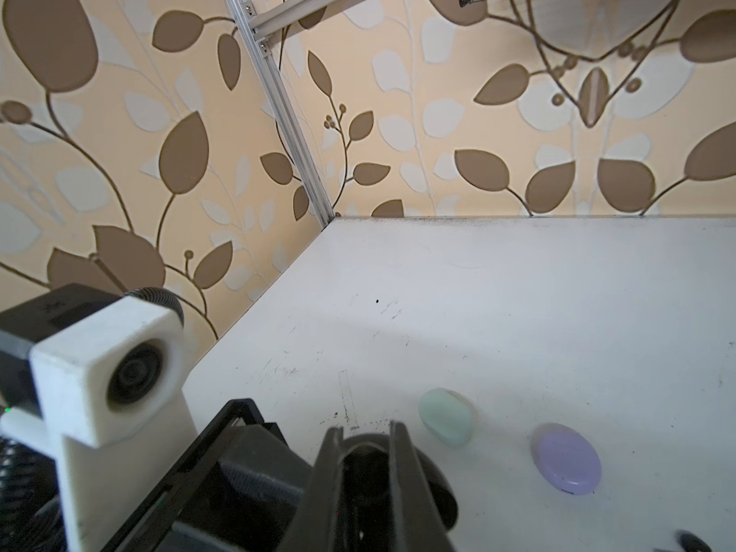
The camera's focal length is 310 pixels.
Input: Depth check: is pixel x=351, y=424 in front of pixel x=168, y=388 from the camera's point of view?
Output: No.
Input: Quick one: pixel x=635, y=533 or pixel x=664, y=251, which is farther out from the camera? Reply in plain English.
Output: Pixel x=664, y=251 is farther.
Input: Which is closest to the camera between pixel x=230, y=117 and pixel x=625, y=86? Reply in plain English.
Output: Pixel x=625, y=86 is closer.
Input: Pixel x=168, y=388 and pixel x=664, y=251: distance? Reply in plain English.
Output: Somewhere around 0.579 meters.
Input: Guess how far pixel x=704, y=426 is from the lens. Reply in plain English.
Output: 0.278 meters, roughly.
